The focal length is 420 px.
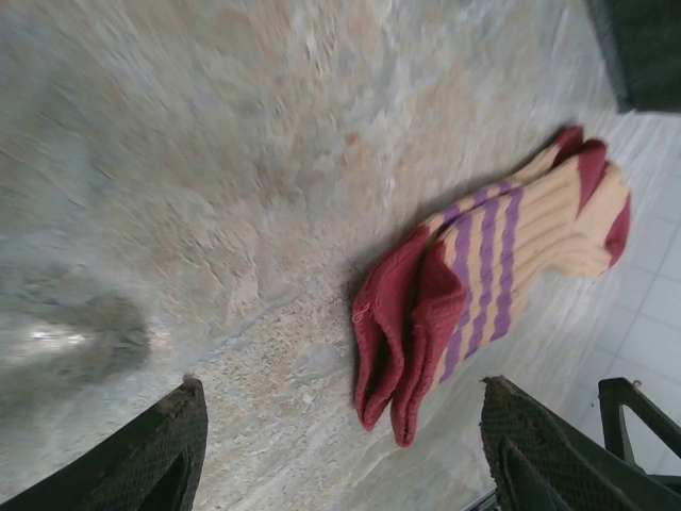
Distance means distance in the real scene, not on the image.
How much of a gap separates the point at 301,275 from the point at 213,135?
0.168 ft

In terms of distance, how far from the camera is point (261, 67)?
0.319 feet

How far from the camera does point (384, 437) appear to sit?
209 millimetres

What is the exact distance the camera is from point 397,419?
0.560 ft

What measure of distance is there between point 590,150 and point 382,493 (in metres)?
0.223

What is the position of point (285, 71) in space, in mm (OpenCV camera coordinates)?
(-13, -46, 102)

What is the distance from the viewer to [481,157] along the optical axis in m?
0.182

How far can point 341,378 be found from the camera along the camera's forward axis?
16.4 cm

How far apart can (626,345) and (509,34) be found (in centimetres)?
60.6

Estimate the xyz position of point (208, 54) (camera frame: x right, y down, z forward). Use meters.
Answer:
(-0.028, -0.043, 0.088)

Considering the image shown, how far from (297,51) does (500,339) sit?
242mm

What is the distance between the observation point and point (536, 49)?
18.4cm

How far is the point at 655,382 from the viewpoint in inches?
22.86

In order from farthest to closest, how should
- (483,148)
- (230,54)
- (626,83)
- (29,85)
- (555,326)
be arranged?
1. (555,326)
2. (626,83)
3. (483,148)
4. (230,54)
5. (29,85)

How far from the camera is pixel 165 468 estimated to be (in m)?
0.075

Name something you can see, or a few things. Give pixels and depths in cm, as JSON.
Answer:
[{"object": "peach sock", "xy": [479, 289], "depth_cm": 19.6}]

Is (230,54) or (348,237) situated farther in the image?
(348,237)
